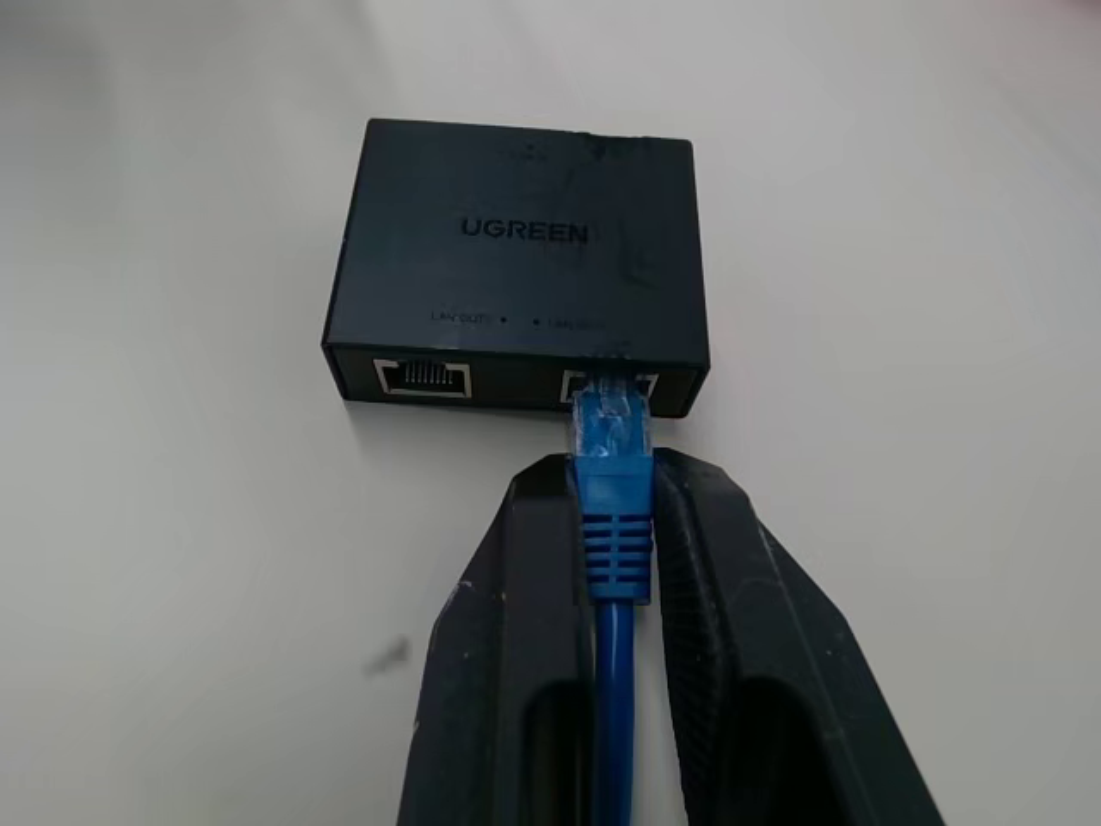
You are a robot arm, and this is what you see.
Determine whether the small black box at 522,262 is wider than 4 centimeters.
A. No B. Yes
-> B
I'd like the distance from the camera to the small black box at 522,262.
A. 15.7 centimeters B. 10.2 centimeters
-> B
